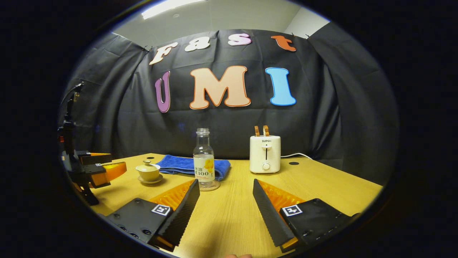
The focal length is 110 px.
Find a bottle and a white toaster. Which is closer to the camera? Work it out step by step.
Bottle: pixel (204, 159), depth ≈ 30.1 cm
White toaster: pixel (265, 153), depth ≈ 39.9 cm
Comparison: 30.1 < 39.9
Closer to the camera: bottle
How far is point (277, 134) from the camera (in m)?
0.603
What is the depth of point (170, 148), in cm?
73.2
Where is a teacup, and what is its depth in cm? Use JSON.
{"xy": [149, 172], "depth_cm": 25.9}
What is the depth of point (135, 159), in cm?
51.6
